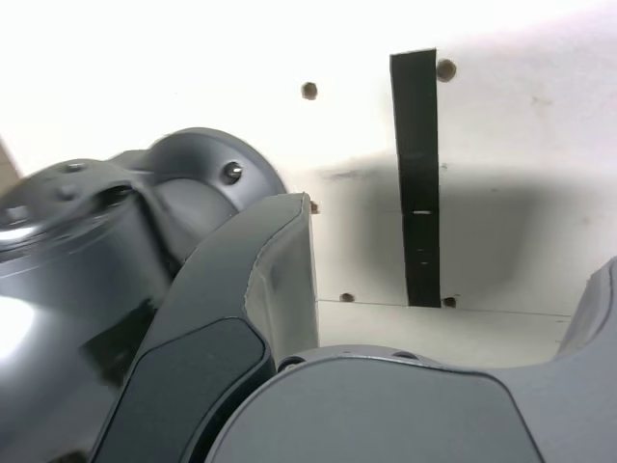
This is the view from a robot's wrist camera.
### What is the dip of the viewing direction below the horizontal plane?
54 degrees

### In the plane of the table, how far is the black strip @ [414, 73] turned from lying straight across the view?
79 degrees

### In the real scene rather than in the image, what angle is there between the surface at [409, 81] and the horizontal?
0 degrees

